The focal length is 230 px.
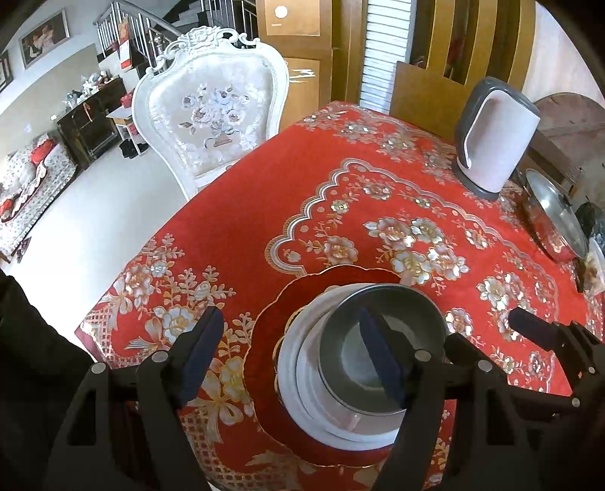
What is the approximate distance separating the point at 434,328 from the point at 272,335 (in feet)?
0.46

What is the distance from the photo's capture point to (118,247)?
1275 mm

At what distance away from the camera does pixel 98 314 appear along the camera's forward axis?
25.5 centimetres

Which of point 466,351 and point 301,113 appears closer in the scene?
point 466,351

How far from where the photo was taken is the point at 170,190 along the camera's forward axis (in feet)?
5.09

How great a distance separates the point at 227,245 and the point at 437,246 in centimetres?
31.1

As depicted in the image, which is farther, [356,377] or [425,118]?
[425,118]

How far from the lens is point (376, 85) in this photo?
822 millimetres

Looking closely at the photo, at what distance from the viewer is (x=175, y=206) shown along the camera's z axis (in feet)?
4.77

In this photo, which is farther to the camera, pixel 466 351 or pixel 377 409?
pixel 377 409

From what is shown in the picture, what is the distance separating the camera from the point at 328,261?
11.73 inches

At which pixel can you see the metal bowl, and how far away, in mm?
(416, 321), 165 mm

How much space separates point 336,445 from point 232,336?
0.537ft

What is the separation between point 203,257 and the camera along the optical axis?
1.009 ft

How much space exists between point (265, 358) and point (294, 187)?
0.28m

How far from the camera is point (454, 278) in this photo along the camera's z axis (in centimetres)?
27.5

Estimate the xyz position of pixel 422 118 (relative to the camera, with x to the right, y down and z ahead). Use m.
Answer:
(0.563, -0.556, 0.774)

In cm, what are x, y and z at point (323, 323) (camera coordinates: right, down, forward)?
(2.7, 6.4, 18.8)
